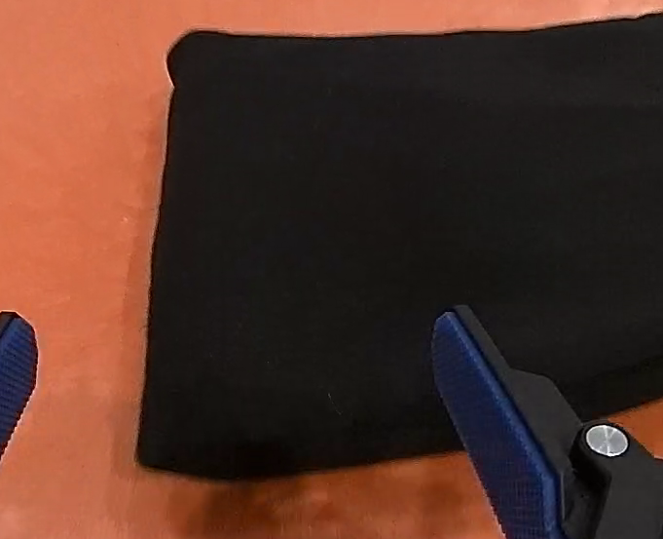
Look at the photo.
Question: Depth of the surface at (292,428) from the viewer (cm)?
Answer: 18.3 cm

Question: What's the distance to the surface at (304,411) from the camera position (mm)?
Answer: 184 mm

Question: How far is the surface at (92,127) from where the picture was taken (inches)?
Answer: 13.1 in

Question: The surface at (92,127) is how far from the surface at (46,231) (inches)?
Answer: 3.4 in

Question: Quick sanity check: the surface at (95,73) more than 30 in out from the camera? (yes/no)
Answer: no

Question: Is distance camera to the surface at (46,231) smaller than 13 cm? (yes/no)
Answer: no

